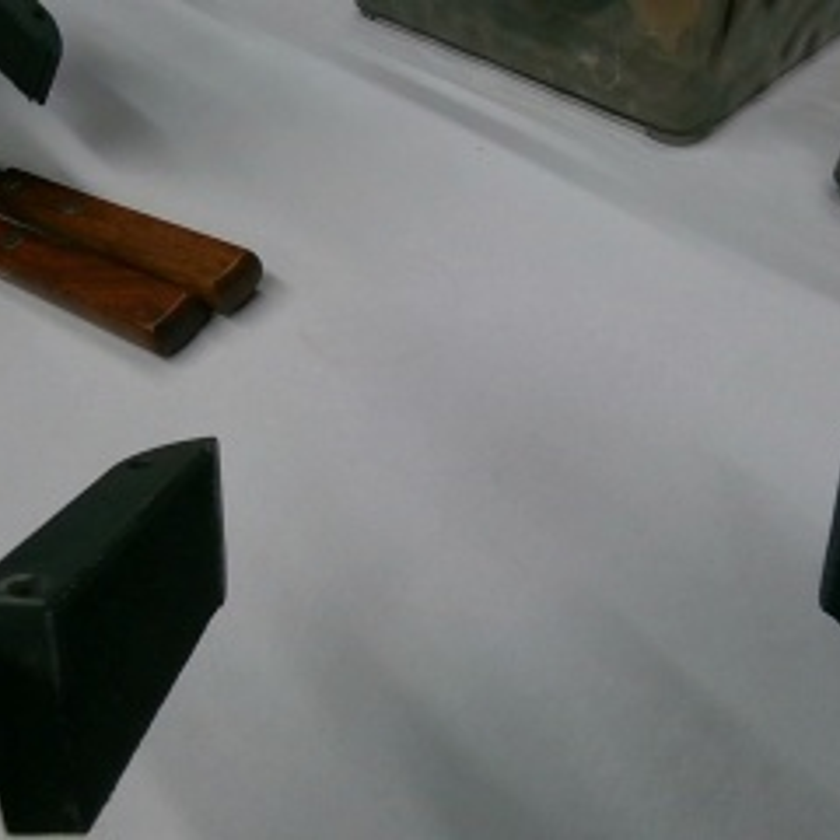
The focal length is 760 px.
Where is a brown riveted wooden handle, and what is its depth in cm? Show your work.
Location: (145, 309)
Endpoints: (46, 298), (71, 248)
Apparent size = sqrt((71 - 46)^2 + (298 - 248)^2) = 56 px
Actual size: about 1.4 cm
Depth = focal length * actual size / apparent size = 760 * 1.4 / 56 = 19.0 cm
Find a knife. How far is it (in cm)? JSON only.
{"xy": [173, 253], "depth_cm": 18.2}
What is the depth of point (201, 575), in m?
0.085
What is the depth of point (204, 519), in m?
0.087
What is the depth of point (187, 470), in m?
0.083
